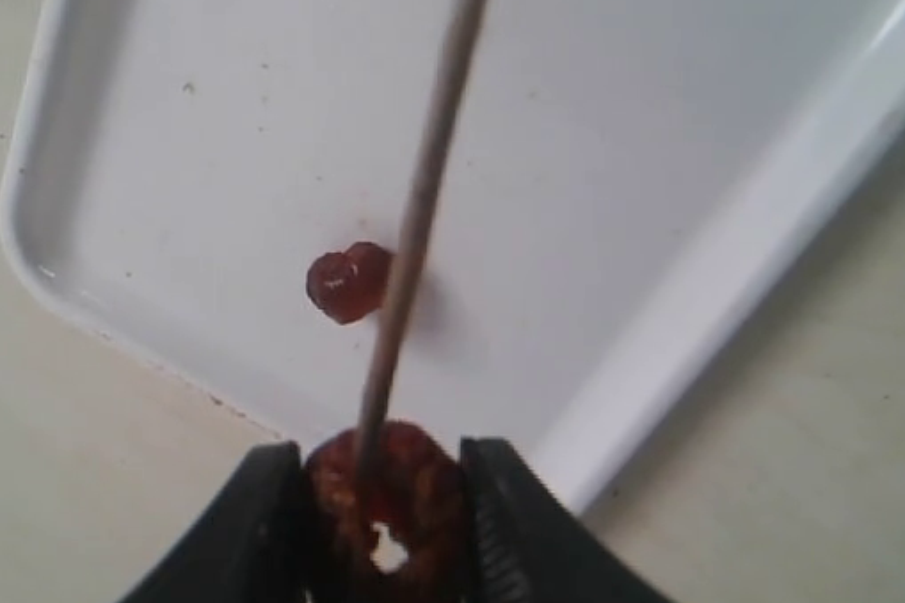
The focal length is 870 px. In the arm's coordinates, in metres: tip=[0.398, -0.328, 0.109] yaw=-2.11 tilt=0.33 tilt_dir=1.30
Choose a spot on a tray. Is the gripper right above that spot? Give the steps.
Tray: at (637, 100)
Going straight down, the gripper lands at: (379, 506)
Offset right in the image ~ 0.023 m
Offset up in the image ~ 0.029 m
Image right, in the arm's axes = (cos(yaw), sin(yaw)) = (cos(-2.11), sin(-2.11)) = (-0.513, -0.858)
Image up, in the arm's axes = (-sin(yaw), cos(yaw)) = (0.858, -0.513)
Move = offset right * image right + offset up * image up = 0.023 * (-0.513, -0.858) + 0.029 * (0.858, -0.513) = (0.013, -0.035) m
Target = tip + move = (0.398, -0.328) + (0.013, -0.035) = (0.411, -0.363) m
Distance to move = sqrt(0.013**2 + (-0.035)**2) = 0.037 m
Lined up (within 0.02 m)? 0.037 >= 0.02, so no
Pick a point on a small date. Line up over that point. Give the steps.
Small date: at (347, 283)
Going straight down, the gripper lands at: (379, 506)
Offset right in the image ~ -0.041 m
Offset up in the image ~ -0.020 m (measured in the arm's xy plane; from this camera angle, the point appears above the landing spot)
Image right, in the arm's axes = (cos(yaw), sin(yaw)) = (cos(-2.11), sin(-2.11)) = (-0.513, -0.858)
Image up, in the arm's axes = (-sin(yaw), cos(yaw)) = (0.858, -0.513)
Move = offset right * image right + offset up * image up = -0.041 * (-0.513, -0.858) + (-0.020) * (0.858, -0.513) = (0.004, 0.045) m
Target = tip + move = (0.398, -0.328) + (0.004, 0.045) = (0.402, -0.283) m
Distance to move = sqrt(0.004**2 + 0.045**2) = 0.045 m
Lined up to begin with (within 0.02 m)? 0.045 >= 0.02, so no
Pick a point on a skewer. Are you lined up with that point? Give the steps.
Skewer: at (436, 153)
Going straight down, the gripper lands at: (379, 506)
Offset right in the image ~ -0.022 m (measured in the arm's xy plane; from this camera angle, the point appears right of the landing spot)
Offset up in the image ~ 0.014 m
Image right, in the arm's axes = (cos(yaw), sin(yaw)) = (cos(-2.11), sin(-2.11)) = (-0.513, -0.858)
Image up, in the arm's axes = (-sin(yaw), cos(yaw)) = (0.858, -0.513)
Move = offset right * image right + offset up * image up = -0.022 * (-0.513, -0.858) + 0.014 * (0.858, -0.513) = (0.023, 0.012) m
Target = tip + move = (0.398, -0.328) + (0.023, 0.012) = (0.421, -0.316) m
Distance to move = sqrt(0.023**2 + 0.012**2) = 0.026 m
Lined up (within 0.02 m)? 0.026 >= 0.02, so no
